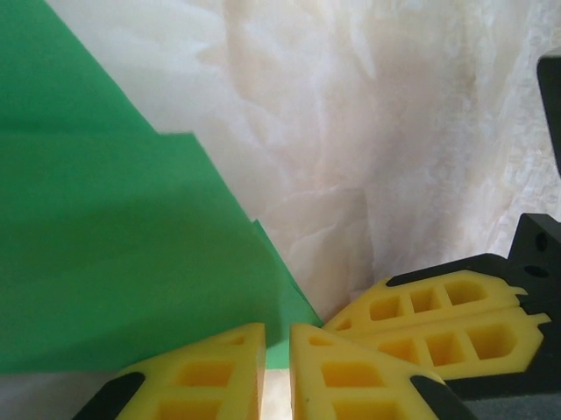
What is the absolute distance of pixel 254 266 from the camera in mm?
90

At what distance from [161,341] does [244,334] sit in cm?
1.9

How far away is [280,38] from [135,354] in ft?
0.26

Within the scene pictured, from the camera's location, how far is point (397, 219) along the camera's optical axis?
138 mm

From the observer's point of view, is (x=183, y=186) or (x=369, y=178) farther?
(x=369, y=178)

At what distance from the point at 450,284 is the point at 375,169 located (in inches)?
1.77

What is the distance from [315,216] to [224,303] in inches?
1.48

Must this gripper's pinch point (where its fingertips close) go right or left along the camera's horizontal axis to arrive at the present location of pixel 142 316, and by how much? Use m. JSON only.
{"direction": "left", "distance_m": 0.029}

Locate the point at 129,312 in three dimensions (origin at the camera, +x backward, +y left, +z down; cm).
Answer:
(-7.1, 3.0, 2.1)

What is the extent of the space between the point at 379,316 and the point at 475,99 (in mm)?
127

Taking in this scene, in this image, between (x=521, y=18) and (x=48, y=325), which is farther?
(x=521, y=18)

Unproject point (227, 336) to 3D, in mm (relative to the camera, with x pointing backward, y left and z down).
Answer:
(-80, 11, 29)

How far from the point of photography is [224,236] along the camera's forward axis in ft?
0.27

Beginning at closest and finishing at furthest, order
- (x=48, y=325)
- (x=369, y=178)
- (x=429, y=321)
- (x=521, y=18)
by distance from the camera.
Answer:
(x=48, y=325), (x=429, y=321), (x=369, y=178), (x=521, y=18)

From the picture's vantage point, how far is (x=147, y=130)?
2.63 inches

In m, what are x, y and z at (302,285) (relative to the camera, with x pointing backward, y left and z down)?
(-0.107, -0.009, 0.023)

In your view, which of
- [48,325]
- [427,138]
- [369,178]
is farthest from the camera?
[427,138]

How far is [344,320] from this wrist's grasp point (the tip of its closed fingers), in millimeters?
23

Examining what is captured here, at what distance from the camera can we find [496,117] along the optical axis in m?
0.19

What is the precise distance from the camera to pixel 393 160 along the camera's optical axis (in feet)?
0.42

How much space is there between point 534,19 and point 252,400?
0.26 meters

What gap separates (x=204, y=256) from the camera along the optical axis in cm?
8.0

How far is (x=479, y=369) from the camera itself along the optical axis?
0.07 metres

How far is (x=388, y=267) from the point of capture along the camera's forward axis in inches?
5.52

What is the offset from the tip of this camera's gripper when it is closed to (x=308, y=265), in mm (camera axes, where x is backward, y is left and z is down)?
(-13, -9, -18)

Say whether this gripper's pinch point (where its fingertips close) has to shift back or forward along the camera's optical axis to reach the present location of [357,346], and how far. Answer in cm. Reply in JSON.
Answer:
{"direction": "back", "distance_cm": 1.8}

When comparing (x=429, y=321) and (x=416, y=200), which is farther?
(x=416, y=200)
